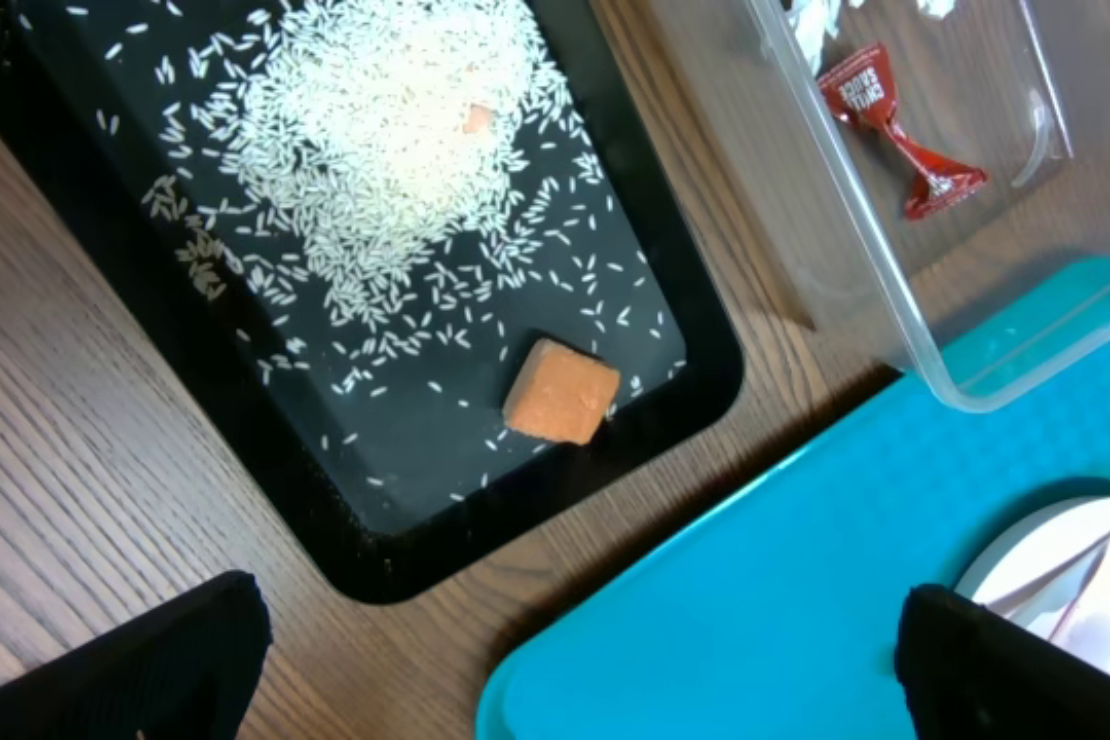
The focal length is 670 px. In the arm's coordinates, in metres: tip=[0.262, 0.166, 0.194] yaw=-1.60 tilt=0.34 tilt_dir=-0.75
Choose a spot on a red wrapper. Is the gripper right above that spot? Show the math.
Red wrapper: pixel (858, 85)
Going straight down, the gripper lands at: (475, 358)
Gap right in the picture: about 0.159 m
Gap up in the picture: about 0.116 m
Picture right, in the arm's axes = (cos(yaw), sin(yaw)) = (cos(-1.60), sin(-1.60)) = (-0.029, -1.000)
Picture up, in the arm's axes = (-sin(yaw), cos(yaw)) = (1.000, -0.029)
Move = gap right * picture right + gap up * picture up = 0.159 * (-0.029, -1.000) + 0.116 * (1.000, -0.029) = (0.111, -0.162) m
New position = tip + move = (0.262, 0.166) + (0.111, -0.162) = (0.373, 0.004) m
Length of the move = sqrt(0.111^2 + (-0.162)^2) = 0.196 m
Lined up (within 0.02 m)? 0.196 >= 0.02, so no
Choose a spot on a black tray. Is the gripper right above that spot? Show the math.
Black tray: pixel (401, 502)
Going straight down, the gripper lands at: (475, 358)
Gap right in the picture: about -0.033 m
Gap up in the picture: about -0.063 m
Picture right, in the arm's axes = (cos(yaw), sin(yaw)) = (cos(-1.60), sin(-1.60)) = (-0.029, -1.000)
Picture up, in the arm's axes = (-sin(yaw), cos(yaw)) = (1.000, -0.029)
Move = gap right * picture right + gap up * picture up = -0.033 * (-0.029, -1.000) + (-0.063) * (1.000, -0.029) = (-0.062, 0.035) m
New position = tip + move = (0.262, 0.166) + (-0.062, 0.035) = (0.200, 0.201) m
Length of the move = sqrt((-0.062)^2 + 0.035^2) = 0.071 m
Lined up (within 0.02 m)? 0.071 >= 0.02, so no
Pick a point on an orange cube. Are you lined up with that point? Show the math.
Orange cube: pixel (566, 387)
Going straight down, the gripper lands at: (475, 358)
Gap right in the picture: about 0.035 m
Gap up in the picture: about -0.009 m
Picture right, in the arm's axes = (cos(yaw), sin(yaw)) = (cos(-1.60), sin(-1.60)) = (-0.029, -1.000)
Picture up, in the arm's axes = (-sin(yaw), cos(yaw)) = (1.000, -0.029)
Move = gap right * picture right + gap up * picture up = 0.035 * (-0.029, -1.000) + (-0.009) * (1.000, -0.029) = (-0.010, -0.035) m
New position = tip + move = (0.262, 0.166) + (-0.010, -0.035) = (0.252, 0.131) m
Length of the move = sqrt((-0.010)^2 + (-0.035)^2) = 0.036 m
Lined up (within 0.02 m)? 0.036 >= 0.02, so no
